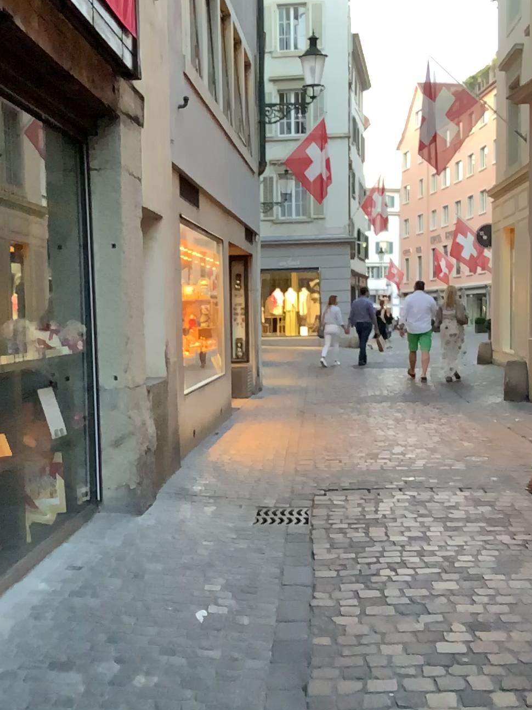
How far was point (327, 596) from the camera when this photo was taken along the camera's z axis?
4.07m

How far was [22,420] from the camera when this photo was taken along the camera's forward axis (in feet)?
15.1

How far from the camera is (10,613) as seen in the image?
372 cm

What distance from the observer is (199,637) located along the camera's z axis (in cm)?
356

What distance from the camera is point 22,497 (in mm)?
4644

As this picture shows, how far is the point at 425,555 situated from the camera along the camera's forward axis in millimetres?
4617

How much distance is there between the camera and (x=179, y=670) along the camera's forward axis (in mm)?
3218

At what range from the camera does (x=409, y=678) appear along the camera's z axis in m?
3.11
